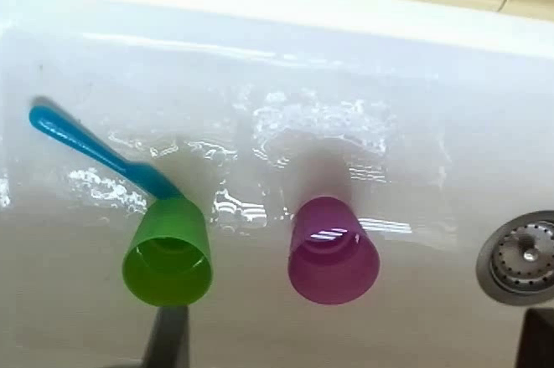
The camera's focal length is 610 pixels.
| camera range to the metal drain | 60.3cm. |
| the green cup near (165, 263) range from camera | 57.5cm. |
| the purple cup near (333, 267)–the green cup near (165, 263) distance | 15.9cm. |
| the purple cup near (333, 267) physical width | 7.3cm. |
